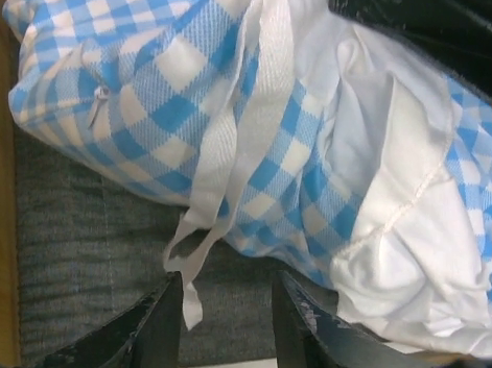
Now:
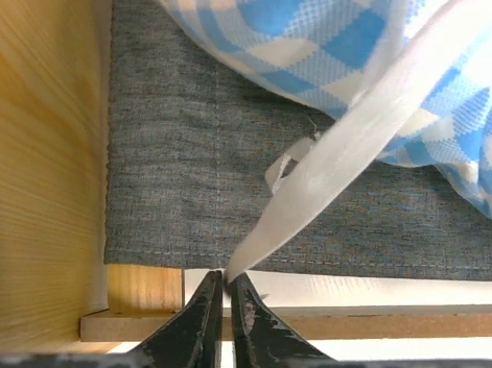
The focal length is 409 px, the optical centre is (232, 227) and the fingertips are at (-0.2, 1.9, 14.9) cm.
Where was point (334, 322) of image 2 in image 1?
out of view
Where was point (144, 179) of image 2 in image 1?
[51, 312]
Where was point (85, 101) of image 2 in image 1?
out of view
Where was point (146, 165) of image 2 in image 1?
[52, 300]
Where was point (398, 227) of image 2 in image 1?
[258, 319]
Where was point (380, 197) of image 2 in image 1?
[242, 297]
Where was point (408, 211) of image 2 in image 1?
[265, 305]
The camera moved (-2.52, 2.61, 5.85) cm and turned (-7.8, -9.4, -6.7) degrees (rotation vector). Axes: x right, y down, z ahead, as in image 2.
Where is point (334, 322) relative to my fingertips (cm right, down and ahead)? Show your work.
In image 1: out of view, so can't triangulate
Depth ≈ 15.5 cm
Right of the camera = (x − centre x) × depth ÷ focal length = (334 − 232) × 15.5 ÷ 409 = 3.9 cm
Down from the camera = (y − centre y) × depth ÷ focal length = (322 − 227) × 15.5 ÷ 409 = 3.6 cm
From the fingertips = (right, down, depth) − fingertips = (3.9, 3.6, 15.5) − (-0.2, 1.9, 14.9) = (4.1, 1.7, 0.6) cm
Between the fingers? maybe
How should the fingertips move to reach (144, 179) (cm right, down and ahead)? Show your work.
In image 1: (51, 312)
Lens distortion: small
Corrected for the turn = (51, 312) rotated by (7.8, 9.4, 6.7) degrees = (124, 236)
Disparity in y = 236 − 179 = 57 px
Pixels from centre = 236 − 227 = 9 px
Depth = (focal length × move down − pixels from centre × move ahead) ÷ disparity = (409 × 2.61 − 9 × 5.85) ÷ 57 = (1067.49 − 52.65) ÷ 57 = 1014.84 ÷ 57 = 17.8 cm
Right of the camera = (x − centre x) × depth ÷ focal length = (144 − 232) × 17.8 ÷ 409 = -3.8 cm
Down from the camera = (y − centre y) × depth ÷ focal length = (179 − 227) × 17.8 ÷ 409 = -2.1 cm
From the fingertips = (right, down, depth) − fingertips = (-3.8, -2.1, 17.8) − (-0.2, 1.9, 14.9) = (-3.6, -4.0, 2.9) cm
Between the fingers? no
